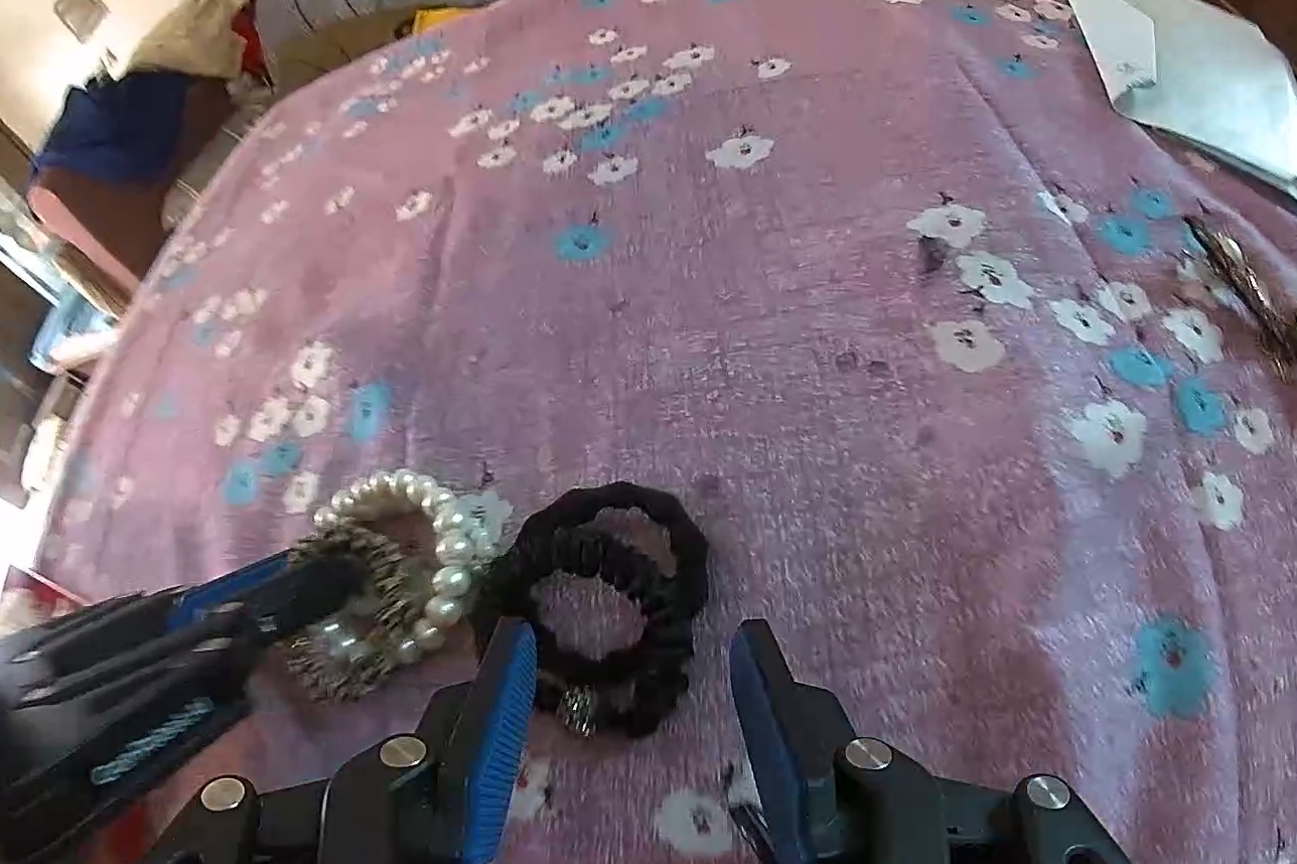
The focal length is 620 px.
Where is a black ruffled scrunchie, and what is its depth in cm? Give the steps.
Pixel: (626, 690)
Edge pixels: (565, 724), (614, 483)
Apparent size = sqrt((614 - 565)^2 + (724 - 483)^2) = 246 px
True size: about 6.5 cm
Depth = focal length * true size / apparent size = 620 * 6.5 / 246 = 16.4 cm
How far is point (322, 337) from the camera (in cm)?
26.1
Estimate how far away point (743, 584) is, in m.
0.16
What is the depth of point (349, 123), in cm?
38.6
